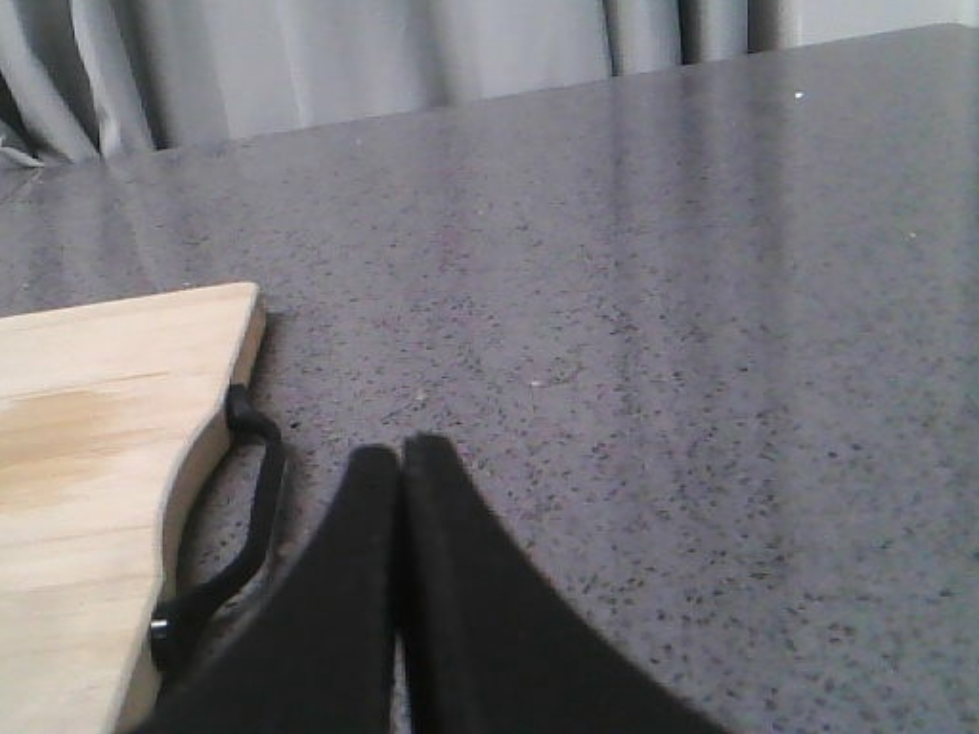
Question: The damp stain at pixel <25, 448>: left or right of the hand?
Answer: Left.

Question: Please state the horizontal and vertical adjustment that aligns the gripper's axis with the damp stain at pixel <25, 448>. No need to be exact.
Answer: Left by 0.12 metres; down by 0.09 metres.

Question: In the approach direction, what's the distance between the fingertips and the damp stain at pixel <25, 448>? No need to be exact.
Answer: 0.16 metres.

